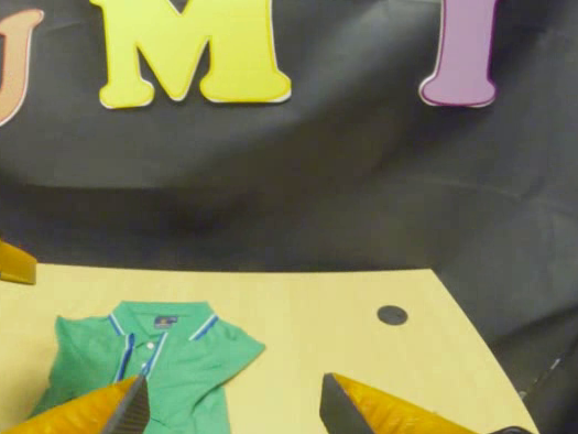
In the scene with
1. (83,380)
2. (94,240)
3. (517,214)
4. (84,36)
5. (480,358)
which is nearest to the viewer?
(83,380)

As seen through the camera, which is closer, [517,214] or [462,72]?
[462,72]

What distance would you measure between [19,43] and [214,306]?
724mm

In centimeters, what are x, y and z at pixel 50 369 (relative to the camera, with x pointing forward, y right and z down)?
(36.3, -32.5, 24.3)

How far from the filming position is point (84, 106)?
54.7 cm

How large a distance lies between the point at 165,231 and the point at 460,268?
2.019ft

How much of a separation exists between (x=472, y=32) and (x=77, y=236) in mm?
917

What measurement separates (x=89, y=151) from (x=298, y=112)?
0.400 meters

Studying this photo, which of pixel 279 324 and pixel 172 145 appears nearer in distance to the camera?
pixel 279 324

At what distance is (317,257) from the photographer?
27.65 inches

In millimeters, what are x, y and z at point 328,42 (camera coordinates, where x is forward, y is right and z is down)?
(496, 74, -314)

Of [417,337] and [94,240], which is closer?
[417,337]

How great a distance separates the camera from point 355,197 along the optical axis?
2.095 feet

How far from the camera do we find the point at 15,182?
1.961 ft

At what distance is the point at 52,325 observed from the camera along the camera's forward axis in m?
0.448

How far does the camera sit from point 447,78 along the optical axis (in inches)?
19.93

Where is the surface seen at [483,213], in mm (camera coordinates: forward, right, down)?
(618, 387, -12)

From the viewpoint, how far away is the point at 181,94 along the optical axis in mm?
546

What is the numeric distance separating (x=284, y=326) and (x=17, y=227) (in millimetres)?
681

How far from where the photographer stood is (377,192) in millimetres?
631

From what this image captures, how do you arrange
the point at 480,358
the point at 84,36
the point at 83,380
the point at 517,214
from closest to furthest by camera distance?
the point at 83,380 < the point at 480,358 < the point at 84,36 < the point at 517,214

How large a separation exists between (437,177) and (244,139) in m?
0.356

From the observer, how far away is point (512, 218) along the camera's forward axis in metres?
0.602
